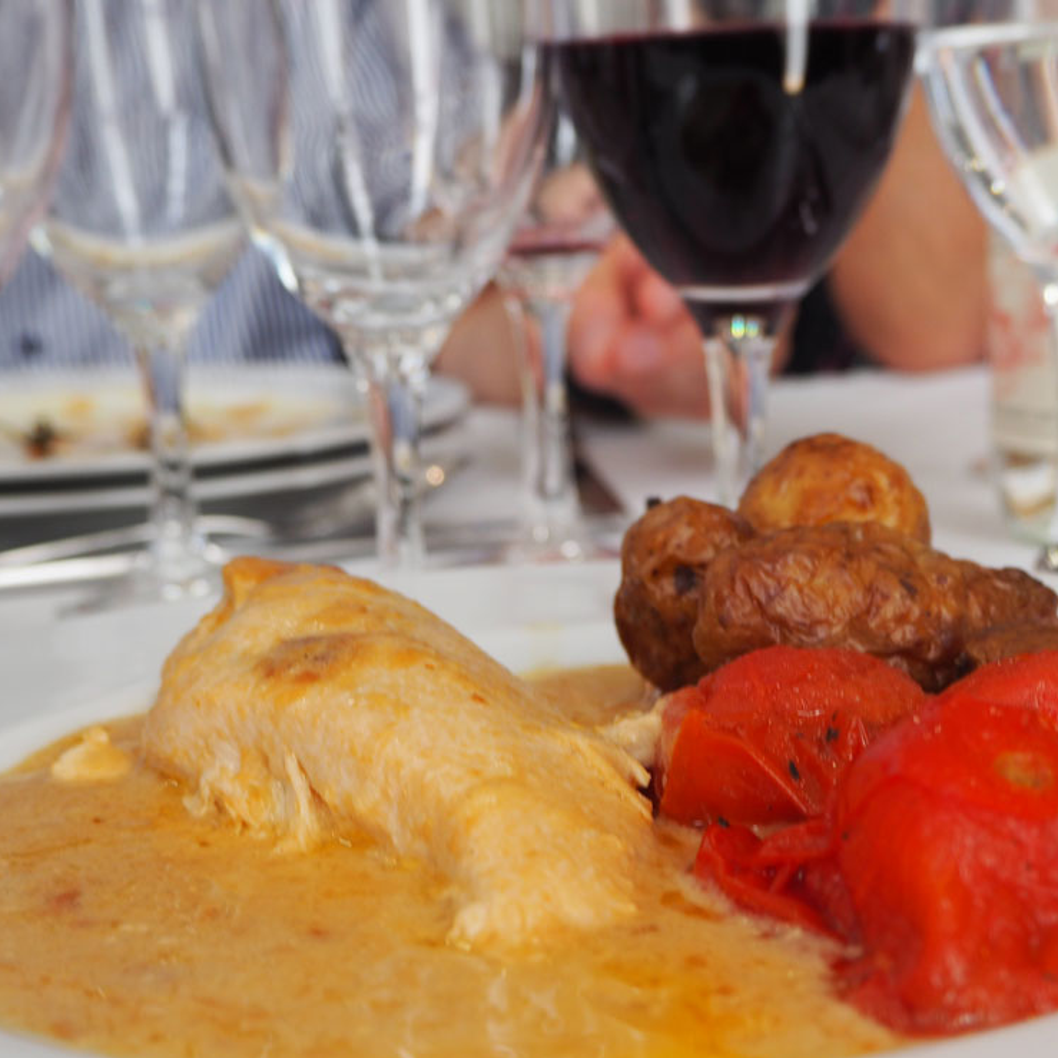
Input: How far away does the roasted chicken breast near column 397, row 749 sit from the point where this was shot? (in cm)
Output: ~36.6 cm
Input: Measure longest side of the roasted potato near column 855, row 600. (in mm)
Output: ~50 mm
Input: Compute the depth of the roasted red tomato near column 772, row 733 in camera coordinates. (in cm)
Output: ~37.6 cm
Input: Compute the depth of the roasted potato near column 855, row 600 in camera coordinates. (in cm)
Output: ~40.1 cm
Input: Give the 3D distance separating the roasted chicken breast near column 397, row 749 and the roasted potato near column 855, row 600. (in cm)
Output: ~7.3 cm
